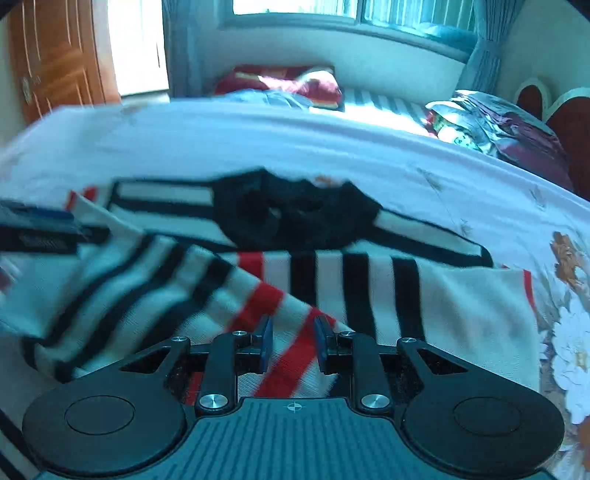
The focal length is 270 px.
Query: The spot at x=134, y=120 is how far from the camera?
Result: 378 mm
Query: The spot at x=248, y=73 is how far from the camera?
Result: 1302 mm
Query: The spot at x=395, y=49 is how far from the camera?
Result: 1247 mm
Query: The spot at x=162, y=86 is how far from the camera?
Result: 2312 mm
Query: The spot at x=126, y=191 is how far from the camera?
Result: 245 mm
Query: The spot at x=84, y=419 is how far from the camera?
Result: 39 mm
Query: Report the point-to-point distance between the spot at x=395, y=49 and the spot at x=162, y=86.
Result: 2367 mm
Query: What's the camera depth reading for the spot at x=500, y=367?
Result: 144 mm
